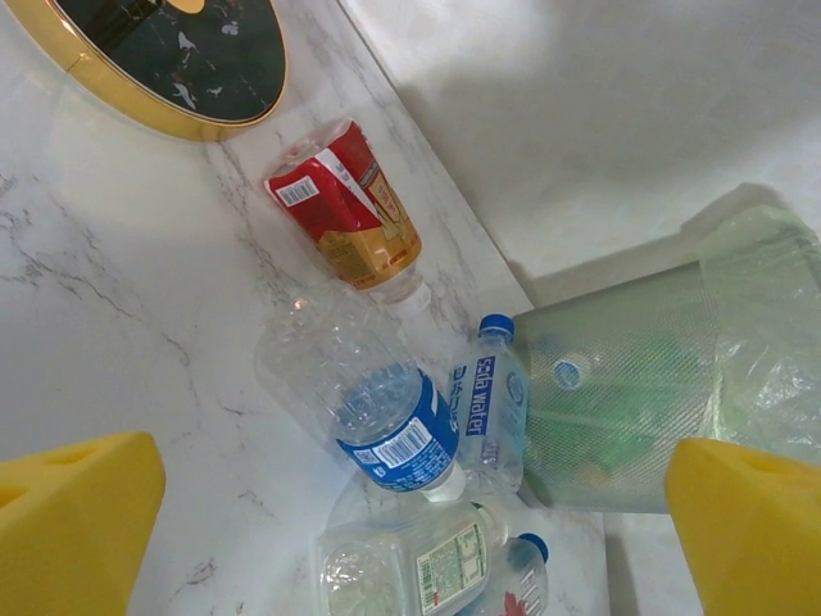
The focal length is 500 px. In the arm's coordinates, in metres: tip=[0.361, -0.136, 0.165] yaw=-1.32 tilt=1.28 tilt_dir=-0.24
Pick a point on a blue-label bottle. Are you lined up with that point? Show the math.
Blue-label bottle: at (372, 411)
Going straight down, the gripper lands at: (34, 502)
Offset right in the image ≈ 0.138 m
Offset up in the image ≈ 0.063 m
Image right, in the arm's axes = (cos(yaw), sin(yaw)) = (cos(-1.32), sin(-1.32)) = (0.248, -0.969)
Image up, in the arm's axes = (-sin(yaw), cos(yaw)) = (0.969, 0.248)
Move = offset right × image right + offset up × image up = 0.138 × (0.248, -0.969) + 0.063 × (0.969, 0.248) = (0.095, -0.118) m
Goal = tip + move = (0.361, -0.136) + (0.095, -0.118) = (0.456, -0.254) m
Distance to move = √(0.095² + (-0.118)²) = 0.151 m
Lined up (within 0.02 m)? 0.151 ≥ 0.02, so no
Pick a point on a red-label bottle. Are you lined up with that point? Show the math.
Red-label bottle: at (347, 218)
Going straight down, the gripper lands at: (34, 502)
Offset right in the image ≈ 0.090 m
Offset up in the image ≈ 0.162 m
Image right, in the arm's axes = (cos(yaw), sin(yaw)) = (cos(-1.32), sin(-1.32)) = (0.248, -0.969)
Image up, in the arm's axes = (-sin(yaw), cos(yaw)) = (0.969, 0.248)
Move = offset right × image right + offset up × image up = 0.090 × (0.248, -0.969) + 0.162 × (0.969, 0.248) = (0.179, -0.047) m
Goal = tip + move = (0.361, -0.136) + (0.179, -0.047) = (0.540, -0.183) m
Distance to move = √(0.179² + (-0.047)²) = 0.185 m
Lined up (within 0.02 m)? 0.185 ≥ 0.02, so no
